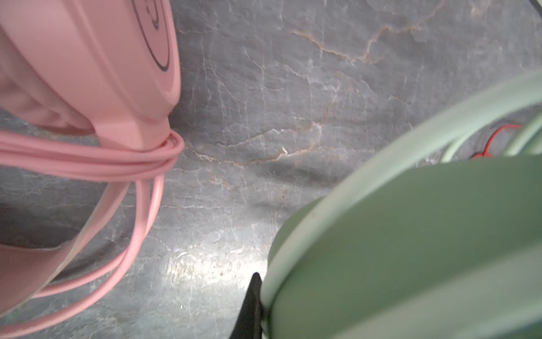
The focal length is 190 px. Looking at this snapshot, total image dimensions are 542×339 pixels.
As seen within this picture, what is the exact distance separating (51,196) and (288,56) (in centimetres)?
19.5

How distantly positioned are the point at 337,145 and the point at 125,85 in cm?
17.2

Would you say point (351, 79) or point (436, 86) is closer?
point (351, 79)

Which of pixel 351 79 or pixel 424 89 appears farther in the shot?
pixel 424 89

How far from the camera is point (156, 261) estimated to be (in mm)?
155

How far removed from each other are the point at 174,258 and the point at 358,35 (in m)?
0.25

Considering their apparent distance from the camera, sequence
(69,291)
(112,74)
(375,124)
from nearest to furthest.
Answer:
(112,74) → (69,291) → (375,124)

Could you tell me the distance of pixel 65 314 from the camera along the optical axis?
5.09 inches

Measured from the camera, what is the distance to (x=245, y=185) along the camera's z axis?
0.549 ft

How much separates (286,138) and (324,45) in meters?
0.08

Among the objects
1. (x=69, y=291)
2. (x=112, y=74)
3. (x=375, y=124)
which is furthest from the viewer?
(x=375, y=124)

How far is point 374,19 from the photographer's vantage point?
0.18 meters

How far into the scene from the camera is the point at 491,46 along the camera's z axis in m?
0.24

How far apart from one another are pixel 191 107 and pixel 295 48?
0.320 ft

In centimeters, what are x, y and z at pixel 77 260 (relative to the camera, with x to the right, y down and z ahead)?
(-13.9, 5.9, 13.7)

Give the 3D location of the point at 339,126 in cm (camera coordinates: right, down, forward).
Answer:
(7.0, -4.2, 18.7)

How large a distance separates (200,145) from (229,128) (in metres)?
0.03

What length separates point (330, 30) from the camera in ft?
0.55

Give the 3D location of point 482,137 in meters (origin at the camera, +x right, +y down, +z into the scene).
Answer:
(0.299, -0.046, 0.265)

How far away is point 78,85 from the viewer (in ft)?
0.20

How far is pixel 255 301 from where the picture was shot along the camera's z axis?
0.07 m

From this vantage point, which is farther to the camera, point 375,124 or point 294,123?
point 375,124

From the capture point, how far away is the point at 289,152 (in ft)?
0.57
